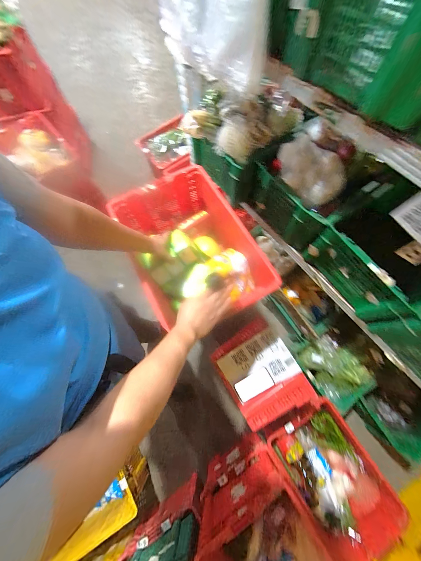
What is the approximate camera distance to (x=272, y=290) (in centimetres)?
61.5

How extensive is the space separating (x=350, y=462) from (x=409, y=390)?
0.558 m

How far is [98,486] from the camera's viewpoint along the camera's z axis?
0.233 meters

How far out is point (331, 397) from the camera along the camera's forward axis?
3.747ft

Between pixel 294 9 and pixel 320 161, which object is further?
pixel 320 161

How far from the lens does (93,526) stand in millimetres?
937

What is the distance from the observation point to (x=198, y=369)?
51.04 inches

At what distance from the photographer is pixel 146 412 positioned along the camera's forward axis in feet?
1.019

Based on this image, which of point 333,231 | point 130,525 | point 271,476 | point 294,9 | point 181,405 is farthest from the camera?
point 181,405

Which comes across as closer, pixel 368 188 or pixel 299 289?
pixel 368 188

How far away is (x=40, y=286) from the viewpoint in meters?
0.249

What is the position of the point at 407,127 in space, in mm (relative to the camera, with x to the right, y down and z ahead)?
(454, -354, 462)

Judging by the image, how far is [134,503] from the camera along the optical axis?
937 millimetres

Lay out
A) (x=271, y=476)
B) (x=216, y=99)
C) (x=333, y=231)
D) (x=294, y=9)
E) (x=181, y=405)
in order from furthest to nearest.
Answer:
(x=181, y=405) > (x=271, y=476) > (x=216, y=99) > (x=333, y=231) > (x=294, y=9)

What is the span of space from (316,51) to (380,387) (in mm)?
1685

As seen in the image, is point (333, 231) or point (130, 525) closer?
point (333, 231)

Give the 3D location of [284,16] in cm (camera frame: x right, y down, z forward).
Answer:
(15.9, -56.7, 43.0)

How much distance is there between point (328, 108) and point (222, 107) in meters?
0.379

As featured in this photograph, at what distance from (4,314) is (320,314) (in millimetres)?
1446

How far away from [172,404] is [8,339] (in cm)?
142.2

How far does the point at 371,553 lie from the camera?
0.921 m

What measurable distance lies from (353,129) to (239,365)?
86.4 cm

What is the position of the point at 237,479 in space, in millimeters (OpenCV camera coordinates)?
(120, 899, 904)
